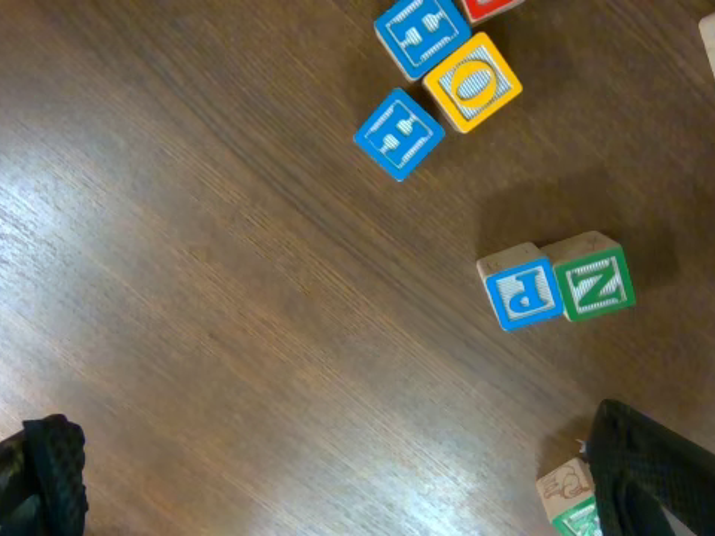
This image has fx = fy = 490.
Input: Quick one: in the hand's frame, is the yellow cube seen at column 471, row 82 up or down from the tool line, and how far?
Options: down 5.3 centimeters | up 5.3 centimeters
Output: up 5.3 centimeters
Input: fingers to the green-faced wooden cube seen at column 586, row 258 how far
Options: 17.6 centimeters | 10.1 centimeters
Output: 17.6 centimeters
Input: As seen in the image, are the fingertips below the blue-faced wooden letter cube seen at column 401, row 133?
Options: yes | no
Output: yes
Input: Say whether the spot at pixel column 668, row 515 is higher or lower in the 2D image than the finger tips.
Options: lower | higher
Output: lower
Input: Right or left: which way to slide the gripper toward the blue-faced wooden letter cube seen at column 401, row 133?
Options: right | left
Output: right
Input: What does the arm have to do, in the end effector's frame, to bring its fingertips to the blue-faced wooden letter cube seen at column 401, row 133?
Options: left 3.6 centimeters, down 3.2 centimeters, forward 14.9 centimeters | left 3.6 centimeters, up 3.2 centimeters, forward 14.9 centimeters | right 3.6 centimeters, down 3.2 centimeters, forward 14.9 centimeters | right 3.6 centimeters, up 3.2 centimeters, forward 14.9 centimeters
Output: right 3.6 centimeters, up 3.2 centimeters, forward 14.9 centimeters
